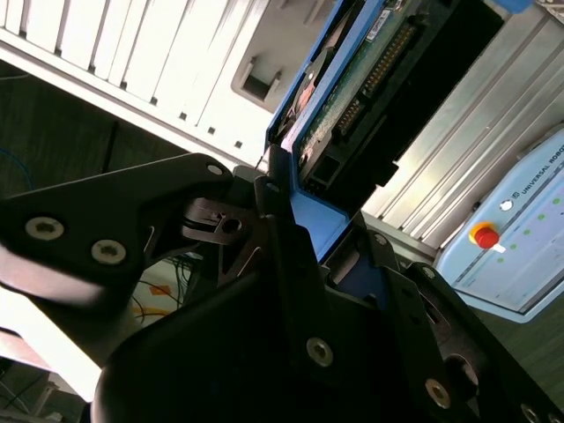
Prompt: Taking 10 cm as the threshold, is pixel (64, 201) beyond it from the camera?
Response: nope

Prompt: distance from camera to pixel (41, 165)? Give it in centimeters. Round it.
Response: ~139 cm

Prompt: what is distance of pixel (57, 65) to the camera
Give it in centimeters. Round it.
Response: ~42 cm

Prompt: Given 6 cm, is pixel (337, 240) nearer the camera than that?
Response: nope

